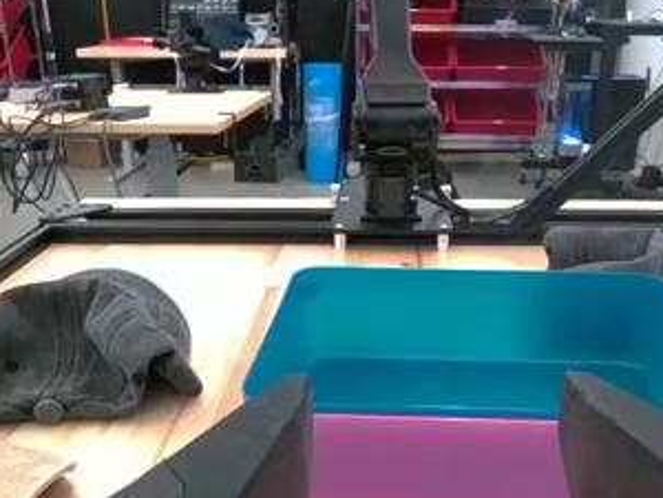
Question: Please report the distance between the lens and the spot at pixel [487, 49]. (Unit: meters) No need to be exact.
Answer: Somewhere near 3.76 meters.

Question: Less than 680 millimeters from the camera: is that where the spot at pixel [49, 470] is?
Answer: Yes

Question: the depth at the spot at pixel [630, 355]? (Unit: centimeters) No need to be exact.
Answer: Roughly 49 centimeters from the viewpoint.

